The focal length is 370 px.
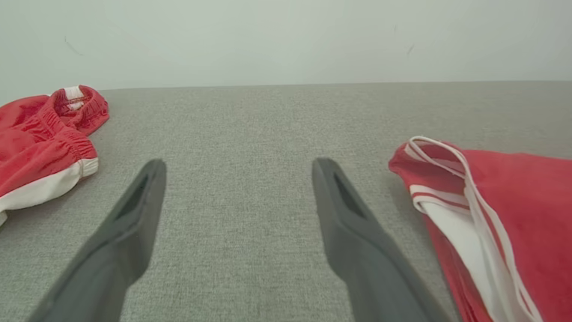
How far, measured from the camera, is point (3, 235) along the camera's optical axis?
0.774ft

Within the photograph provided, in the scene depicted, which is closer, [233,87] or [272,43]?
[233,87]

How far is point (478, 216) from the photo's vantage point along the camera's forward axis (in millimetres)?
230

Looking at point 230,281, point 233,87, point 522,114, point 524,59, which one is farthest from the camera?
point 524,59

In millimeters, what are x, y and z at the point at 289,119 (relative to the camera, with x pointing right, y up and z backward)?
(3, 43, -381)

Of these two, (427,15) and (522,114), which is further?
(427,15)

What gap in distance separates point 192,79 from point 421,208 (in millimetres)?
496

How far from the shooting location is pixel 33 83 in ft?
1.981

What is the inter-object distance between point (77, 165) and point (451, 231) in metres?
0.264

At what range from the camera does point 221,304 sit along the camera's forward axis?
0.208 metres

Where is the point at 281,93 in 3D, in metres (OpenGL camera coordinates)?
(-0.007, 0.082, -0.449)

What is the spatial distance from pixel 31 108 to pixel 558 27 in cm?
81.7

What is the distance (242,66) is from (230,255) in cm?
46.5

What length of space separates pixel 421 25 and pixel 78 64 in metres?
0.593

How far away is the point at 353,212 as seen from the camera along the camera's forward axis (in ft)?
0.316

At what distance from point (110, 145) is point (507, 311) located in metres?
0.326

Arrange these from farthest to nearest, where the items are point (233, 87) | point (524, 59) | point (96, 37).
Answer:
point (524, 59) > point (96, 37) > point (233, 87)

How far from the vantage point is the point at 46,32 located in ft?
1.853

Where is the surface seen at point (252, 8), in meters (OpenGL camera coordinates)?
(-0.055, 0.248, -0.589)

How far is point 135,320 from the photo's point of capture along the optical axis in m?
0.197

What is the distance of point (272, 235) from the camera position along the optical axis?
0.247m

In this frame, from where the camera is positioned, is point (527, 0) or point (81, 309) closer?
point (81, 309)

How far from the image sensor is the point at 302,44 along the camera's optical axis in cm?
63.0
